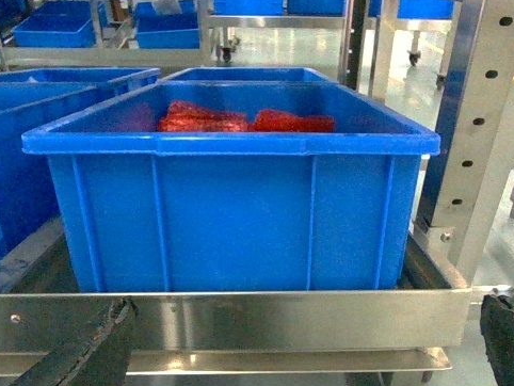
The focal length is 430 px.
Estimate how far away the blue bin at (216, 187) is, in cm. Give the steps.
Actual span ~ 31.1 cm
Endpoints: (55, 187), (414, 187)
Apparent span = 414 - 55 = 359 px
Distance = focal length * actual span / apparent span = 430 * 31.1 / 359 = 37.3 cm
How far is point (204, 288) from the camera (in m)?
0.412
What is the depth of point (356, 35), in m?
1.011
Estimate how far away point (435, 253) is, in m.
0.476
